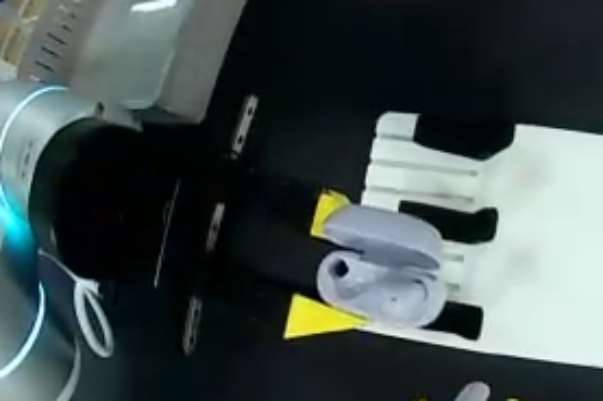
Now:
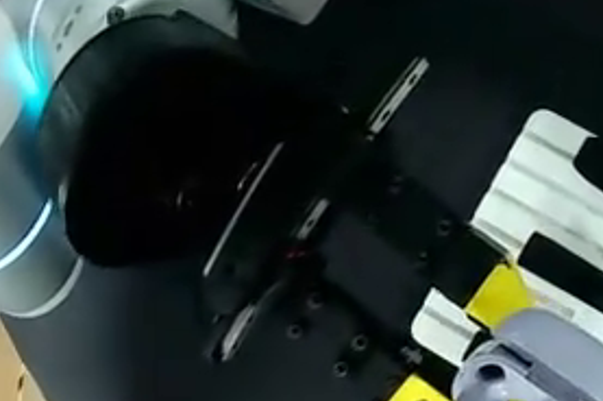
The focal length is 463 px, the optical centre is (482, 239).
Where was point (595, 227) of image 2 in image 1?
[455, 184]
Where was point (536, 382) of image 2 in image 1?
[365, 256]
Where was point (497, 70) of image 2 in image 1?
[346, 100]
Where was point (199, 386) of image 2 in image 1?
out of view
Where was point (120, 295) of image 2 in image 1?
[121, 391]
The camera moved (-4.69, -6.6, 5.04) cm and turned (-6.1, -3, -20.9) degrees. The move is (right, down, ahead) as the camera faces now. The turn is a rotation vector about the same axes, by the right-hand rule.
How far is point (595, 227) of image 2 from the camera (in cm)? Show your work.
Match in image 1: (455, 184)
Lens distortion: small
With the camera's turn undone = (455, 184) rotated by (6.1, 3, 20.9) degrees = (509, 133)
Parallax in y = 133 - 227 = -94 px
Pixels from centre = 133 - 239 = -106 px
Depth = (focal length * move down - pixels from centre * move ahead) / parallax = (463 * (-6.6) - (-106) * 5.04) / (-94) = (-3055.8 - (-534.24)) / (-94) = -2521.56 / (-94) = 26.8 cm
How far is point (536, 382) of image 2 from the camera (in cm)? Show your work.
Match in image 1: (365, 256)
Lens distortion: small
With the camera's turn undone = (365, 256) rotated by (6.1, 3, 20.9) degrees = (400, 169)
Parallax in y = 169 - 382 = -213 px
Pixels from centre = 169 - 239 = -70 px
Depth = (focal length * move down - pixels from centre * move ahead) / parallax = (463 * (-6.6) - (-70) * 5.04) / (-213) = (-3055.8 - (-352.8)) / (-213) = -2703 / (-213) = 12.7 cm
